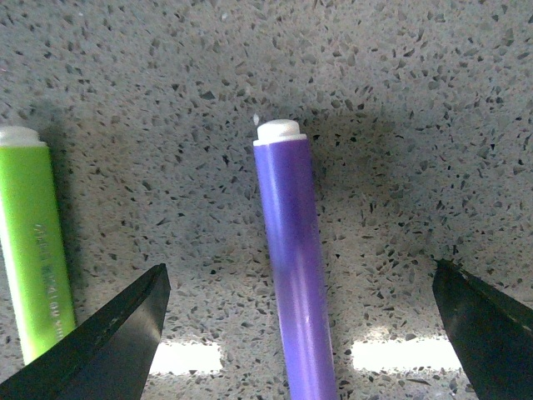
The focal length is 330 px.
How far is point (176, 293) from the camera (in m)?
0.114
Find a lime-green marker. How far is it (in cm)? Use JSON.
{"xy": [36, 242], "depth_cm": 10.1}
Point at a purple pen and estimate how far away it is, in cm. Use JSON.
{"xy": [296, 267], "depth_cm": 9.6}
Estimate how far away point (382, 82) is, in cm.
10.0
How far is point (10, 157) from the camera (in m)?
0.094
